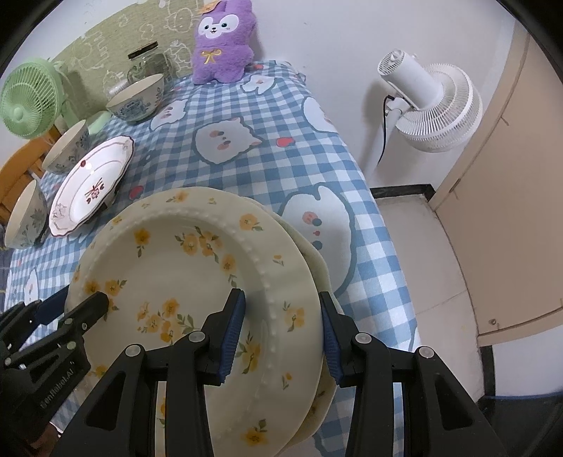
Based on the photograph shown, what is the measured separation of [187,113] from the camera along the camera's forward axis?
294 mm

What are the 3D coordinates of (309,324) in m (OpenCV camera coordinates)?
(0.014, 0.039, 0.097)

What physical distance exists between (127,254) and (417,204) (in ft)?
4.382

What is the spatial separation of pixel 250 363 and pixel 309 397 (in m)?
0.038

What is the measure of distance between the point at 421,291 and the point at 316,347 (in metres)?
1.033

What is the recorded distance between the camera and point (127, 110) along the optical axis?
25.2cm

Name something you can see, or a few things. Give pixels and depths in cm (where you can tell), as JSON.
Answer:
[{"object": "white wall", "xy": [316, 31]}, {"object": "checked-cloth counter", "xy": [267, 154], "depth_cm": 23.3}, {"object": "white fan", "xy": [432, 109], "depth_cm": 35.0}]

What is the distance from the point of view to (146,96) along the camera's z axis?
25.6 cm

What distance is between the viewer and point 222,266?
13.5 cm

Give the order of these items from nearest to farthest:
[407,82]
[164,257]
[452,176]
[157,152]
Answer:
[164,257] < [157,152] < [407,82] < [452,176]

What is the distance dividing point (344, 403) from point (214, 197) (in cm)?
17.6

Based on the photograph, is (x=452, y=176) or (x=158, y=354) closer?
(x=158, y=354)

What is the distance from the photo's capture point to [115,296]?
0.133 m

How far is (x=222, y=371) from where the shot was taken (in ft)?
0.219

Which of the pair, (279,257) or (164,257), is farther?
(164,257)

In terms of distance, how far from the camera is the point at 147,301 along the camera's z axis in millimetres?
136

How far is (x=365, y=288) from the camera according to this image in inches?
6.36

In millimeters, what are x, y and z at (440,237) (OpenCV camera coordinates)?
(900, -23, 974)
